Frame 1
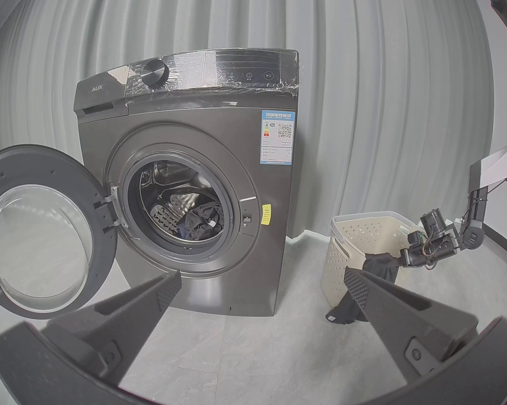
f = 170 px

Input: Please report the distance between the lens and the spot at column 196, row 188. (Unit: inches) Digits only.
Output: 28.4
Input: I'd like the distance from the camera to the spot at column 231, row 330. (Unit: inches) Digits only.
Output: 22.6
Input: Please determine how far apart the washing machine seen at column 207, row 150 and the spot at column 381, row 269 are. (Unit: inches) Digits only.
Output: 22.4
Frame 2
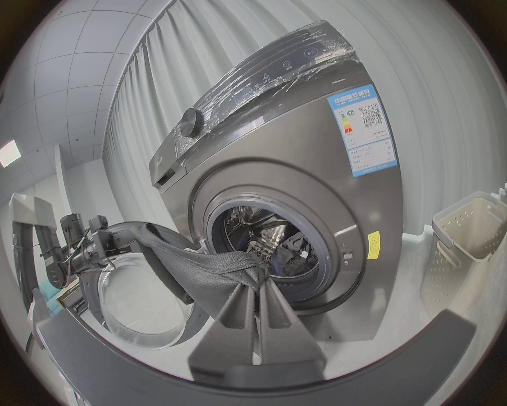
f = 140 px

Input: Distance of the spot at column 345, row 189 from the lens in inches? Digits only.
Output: 6.9
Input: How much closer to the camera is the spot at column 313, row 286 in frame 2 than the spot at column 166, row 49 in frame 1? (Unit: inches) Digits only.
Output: 14.6
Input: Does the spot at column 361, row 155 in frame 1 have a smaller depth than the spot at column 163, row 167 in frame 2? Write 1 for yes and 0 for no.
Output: 0
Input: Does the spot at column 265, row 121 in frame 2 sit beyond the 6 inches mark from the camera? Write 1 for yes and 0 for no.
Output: 1
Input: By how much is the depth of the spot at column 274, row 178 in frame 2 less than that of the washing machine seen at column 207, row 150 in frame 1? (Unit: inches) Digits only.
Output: 5.4
